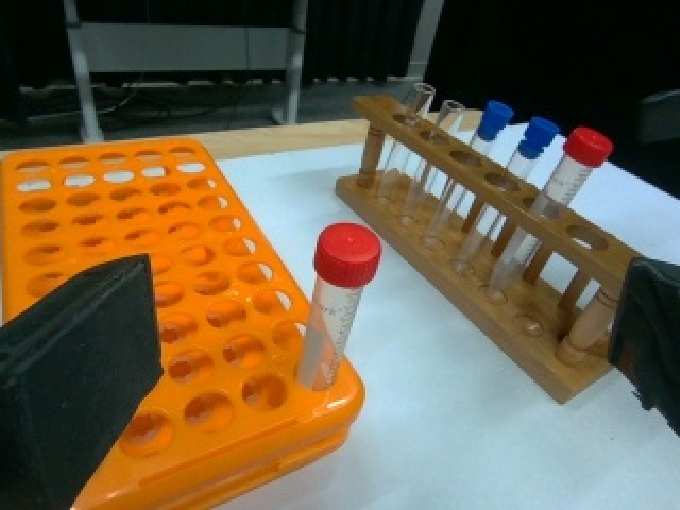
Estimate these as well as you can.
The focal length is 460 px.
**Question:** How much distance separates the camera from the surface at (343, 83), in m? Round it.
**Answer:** 2.5

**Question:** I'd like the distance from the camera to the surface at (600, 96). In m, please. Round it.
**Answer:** 1.1

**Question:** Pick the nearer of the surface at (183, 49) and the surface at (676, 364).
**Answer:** surface at (676, 364)

